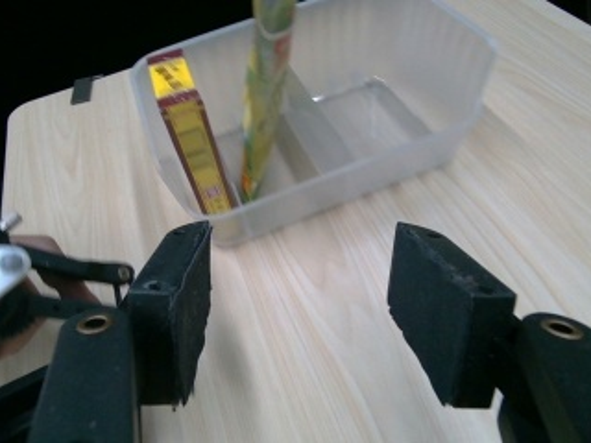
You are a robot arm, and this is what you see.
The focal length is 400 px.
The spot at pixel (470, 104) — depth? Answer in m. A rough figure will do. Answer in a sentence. Seen from the camera, the spot at pixel (470, 104) lies at a depth of 0.31 m.
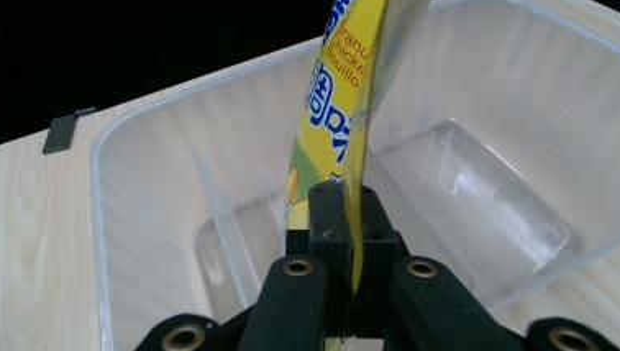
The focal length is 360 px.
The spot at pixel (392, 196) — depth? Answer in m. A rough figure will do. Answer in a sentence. Seen from the camera, the spot at pixel (392, 196) lies at a depth of 0.24 m.
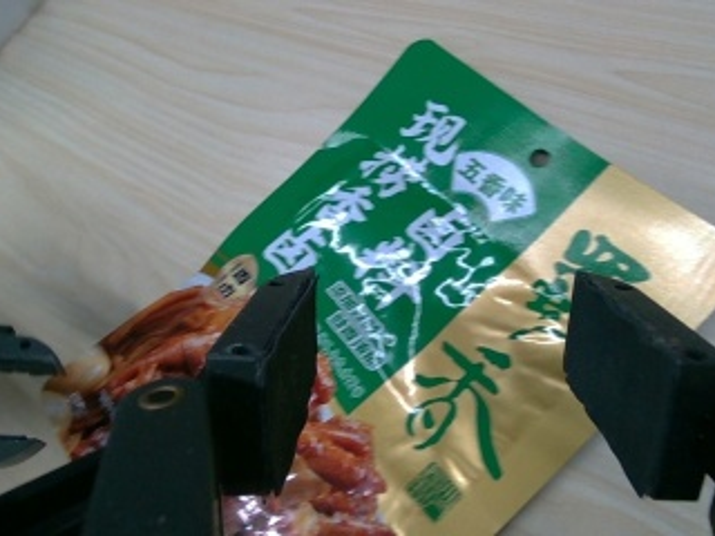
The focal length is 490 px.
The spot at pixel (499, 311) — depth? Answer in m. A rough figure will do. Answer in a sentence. Seen from the camera, the spot at pixel (499, 311) lies at a depth of 0.17 m.
